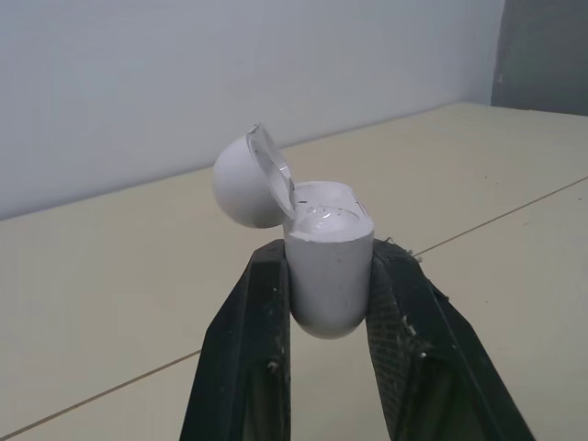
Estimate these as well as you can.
estimated depth of the point at x=480, y=92: 0.87 metres
depth of the point at x=472, y=38: 0.81 metres
distance from camera to the point at x=489, y=234: 0.33 metres
the point at x=302, y=185 or the point at x=484, y=240 in front: The point at x=302, y=185
